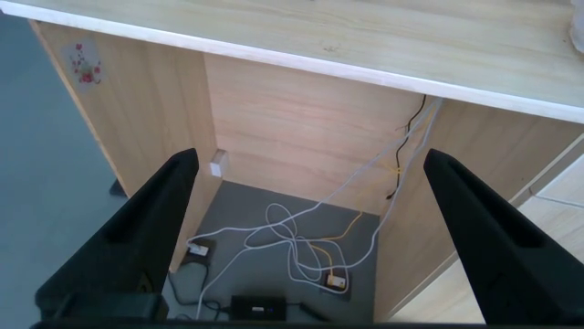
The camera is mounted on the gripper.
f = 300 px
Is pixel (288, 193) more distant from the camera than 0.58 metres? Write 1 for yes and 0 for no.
1

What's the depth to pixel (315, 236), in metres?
1.226 metres

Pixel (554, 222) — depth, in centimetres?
47.0 centimetres

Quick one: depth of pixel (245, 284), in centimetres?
110.4 centimetres

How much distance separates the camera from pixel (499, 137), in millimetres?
564 millimetres

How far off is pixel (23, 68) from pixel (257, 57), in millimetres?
2153 millimetres

